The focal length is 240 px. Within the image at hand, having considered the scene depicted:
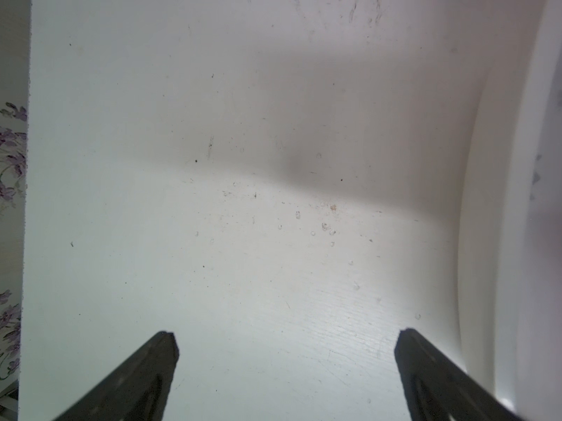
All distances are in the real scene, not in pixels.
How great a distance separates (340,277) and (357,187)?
6.6cm

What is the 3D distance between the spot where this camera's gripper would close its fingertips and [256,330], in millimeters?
117

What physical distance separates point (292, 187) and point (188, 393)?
203mm

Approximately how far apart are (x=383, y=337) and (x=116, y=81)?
29.4 centimetres

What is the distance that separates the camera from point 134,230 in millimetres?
217

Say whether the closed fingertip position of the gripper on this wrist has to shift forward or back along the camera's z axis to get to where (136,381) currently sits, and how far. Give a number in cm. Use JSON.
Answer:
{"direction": "back", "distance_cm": 2.1}

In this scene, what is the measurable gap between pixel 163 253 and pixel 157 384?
0.14 metres

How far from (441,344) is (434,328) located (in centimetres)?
1.2

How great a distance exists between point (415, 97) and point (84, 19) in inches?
10.94

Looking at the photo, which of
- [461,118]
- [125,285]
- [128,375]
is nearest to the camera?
[128,375]

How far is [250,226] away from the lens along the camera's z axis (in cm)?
19.3

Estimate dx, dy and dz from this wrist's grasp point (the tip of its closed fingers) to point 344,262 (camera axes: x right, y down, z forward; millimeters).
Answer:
(45, -12, 84)

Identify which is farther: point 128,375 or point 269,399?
point 269,399

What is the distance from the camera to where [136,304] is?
0.736 ft

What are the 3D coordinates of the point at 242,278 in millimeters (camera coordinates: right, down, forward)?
(-31, 53, 199)

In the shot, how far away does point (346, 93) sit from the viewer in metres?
0.17

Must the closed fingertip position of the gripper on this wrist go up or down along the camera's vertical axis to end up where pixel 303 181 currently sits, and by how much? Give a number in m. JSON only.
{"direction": "up", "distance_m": 0.070}

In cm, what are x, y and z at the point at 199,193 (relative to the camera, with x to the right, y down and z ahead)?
(-6.8, -1.3, 19.9)

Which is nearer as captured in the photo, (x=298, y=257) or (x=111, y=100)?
(x=298, y=257)

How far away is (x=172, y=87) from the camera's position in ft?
0.64

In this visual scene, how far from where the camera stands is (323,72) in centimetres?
16.9

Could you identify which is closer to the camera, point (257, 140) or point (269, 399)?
point (257, 140)

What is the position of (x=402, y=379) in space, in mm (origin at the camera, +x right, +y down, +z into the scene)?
(48, 62, 92)

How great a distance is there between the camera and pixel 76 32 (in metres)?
0.21

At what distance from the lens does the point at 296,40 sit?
0.561 ft

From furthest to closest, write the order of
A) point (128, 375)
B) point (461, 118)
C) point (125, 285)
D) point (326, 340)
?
point (125, 285) > point (326, 340) > point (461, 118) > point (128, 375)

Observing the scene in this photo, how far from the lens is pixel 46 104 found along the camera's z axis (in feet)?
0.73
